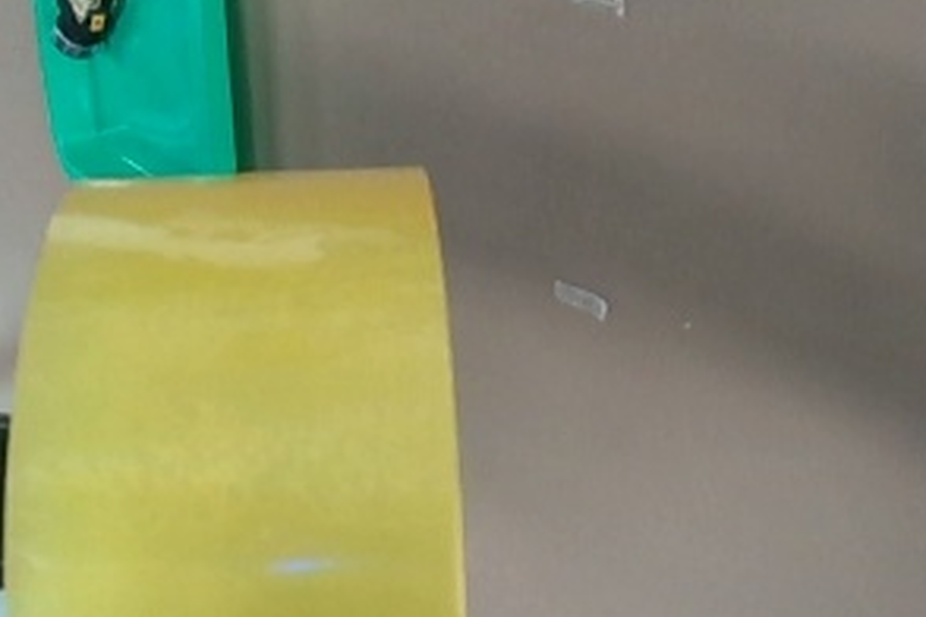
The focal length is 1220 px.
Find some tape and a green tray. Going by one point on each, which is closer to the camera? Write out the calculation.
Tape: at (231, 505), depth ≈ 13.2 cm
Green tray: at (140, 108), depth ≈ 85.0 cm
Depths: 13.2 < 85.0
Closer: tape
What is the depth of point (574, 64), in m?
0.486
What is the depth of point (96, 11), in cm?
82.5
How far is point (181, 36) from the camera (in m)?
0.765
